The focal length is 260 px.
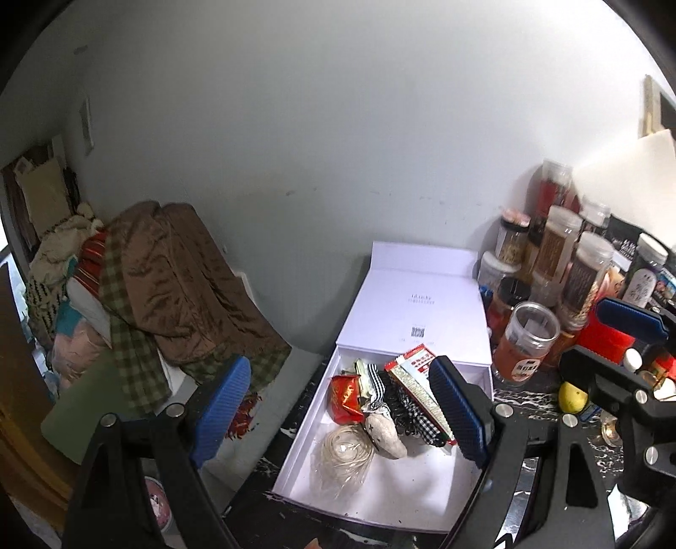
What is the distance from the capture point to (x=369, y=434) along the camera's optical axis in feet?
0.86

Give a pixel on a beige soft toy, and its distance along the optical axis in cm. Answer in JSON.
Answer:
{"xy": [385, 435], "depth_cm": 24.2}

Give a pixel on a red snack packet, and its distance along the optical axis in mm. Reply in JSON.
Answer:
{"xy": [344, 399], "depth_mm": 296}

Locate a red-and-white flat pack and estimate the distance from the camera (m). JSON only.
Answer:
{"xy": [416, 376], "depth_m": 0.277}

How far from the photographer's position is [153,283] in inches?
20.73

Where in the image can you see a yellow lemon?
[573, 397]

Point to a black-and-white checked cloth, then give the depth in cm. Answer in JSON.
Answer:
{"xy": [418, 416], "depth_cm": 24.4}

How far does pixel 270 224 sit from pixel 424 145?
0.43 meters

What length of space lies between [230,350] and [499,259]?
29.07 inches

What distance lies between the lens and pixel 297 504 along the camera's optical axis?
0.729 feet

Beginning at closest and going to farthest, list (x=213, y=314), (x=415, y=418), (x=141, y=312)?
1. (x=415, y=418)
2. (x=141, y=312)
3. (x=213, y=314)

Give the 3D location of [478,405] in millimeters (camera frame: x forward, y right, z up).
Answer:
(75, 50, -42)

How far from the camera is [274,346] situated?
79.7 cm

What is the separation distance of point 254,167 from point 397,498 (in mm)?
709

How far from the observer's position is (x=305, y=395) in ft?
1.21

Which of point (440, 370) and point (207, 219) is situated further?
point (207, 219)

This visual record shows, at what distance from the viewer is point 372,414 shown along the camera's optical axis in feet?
0.89

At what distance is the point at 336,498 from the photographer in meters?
0.23

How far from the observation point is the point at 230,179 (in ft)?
2.06

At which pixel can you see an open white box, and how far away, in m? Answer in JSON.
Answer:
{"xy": [423, 477], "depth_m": 0.239}

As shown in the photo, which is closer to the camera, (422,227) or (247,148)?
(422,227)

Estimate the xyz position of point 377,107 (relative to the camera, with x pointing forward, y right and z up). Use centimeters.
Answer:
(39.5, 7.5, 33.2)

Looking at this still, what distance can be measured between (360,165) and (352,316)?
29.8 cm
